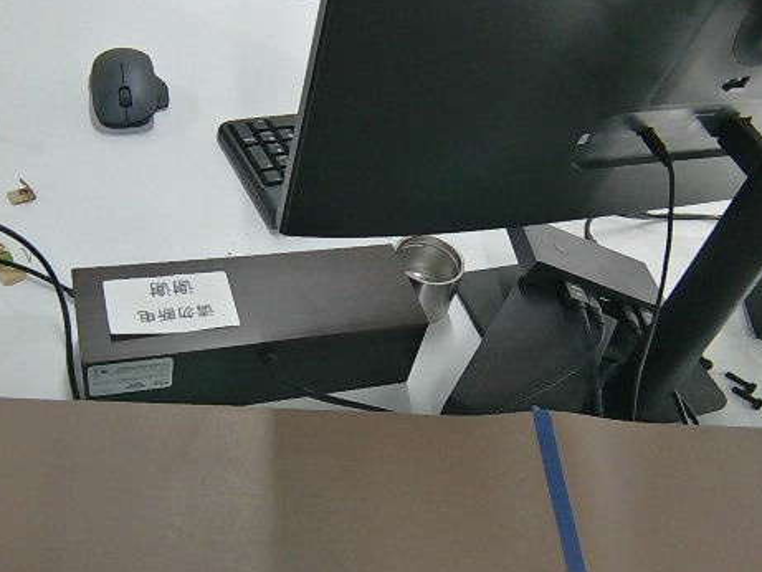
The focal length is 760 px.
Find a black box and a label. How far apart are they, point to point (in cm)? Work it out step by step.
Black box: at (333, 321), depth ≈ 50.8 cm
Label: at (149, 374), depth ≈ 47.4 cm
Offset across the image ≈ 11.7 cm
Depth offset = 50.8 - 47.4 = 3.4 cm
Distance = √(offset across the image² + depth offset²) = √(11.7² + 3.4²) = 12.2 cm
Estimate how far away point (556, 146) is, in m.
0.452
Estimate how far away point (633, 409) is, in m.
0.513
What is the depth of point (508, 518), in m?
0.394
